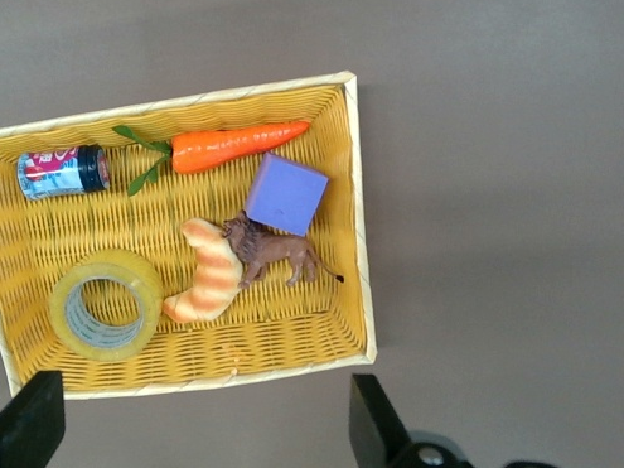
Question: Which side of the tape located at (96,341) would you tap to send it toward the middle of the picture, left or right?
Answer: left

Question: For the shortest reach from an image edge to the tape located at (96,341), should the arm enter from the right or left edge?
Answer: left

